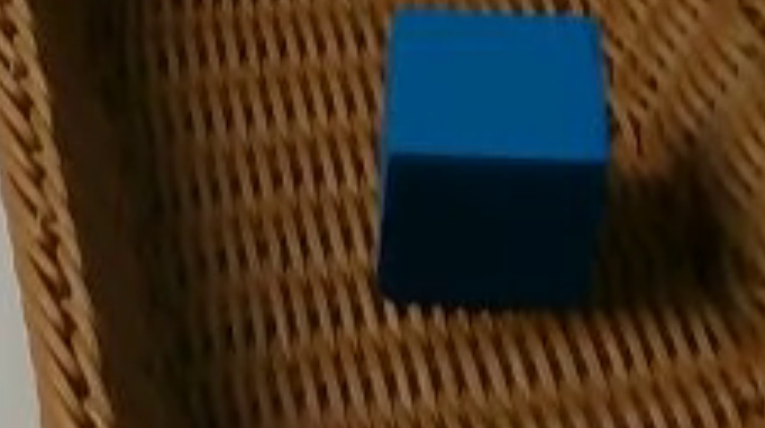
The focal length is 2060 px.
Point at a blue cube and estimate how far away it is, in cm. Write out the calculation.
Pixel: (493, 160)
Edge pixels: (491, 309), (499, 13)
Size in pixels = √((499 − 491)² + (309 − 13)²) = 296 px
True size ≈ 7.1 cm
Depth = focal length × true size / size in pixels = 2060 × 7.1 / 296 = 49.4 cm
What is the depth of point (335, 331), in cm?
50.6
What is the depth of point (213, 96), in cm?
56.1
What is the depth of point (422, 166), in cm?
46.8
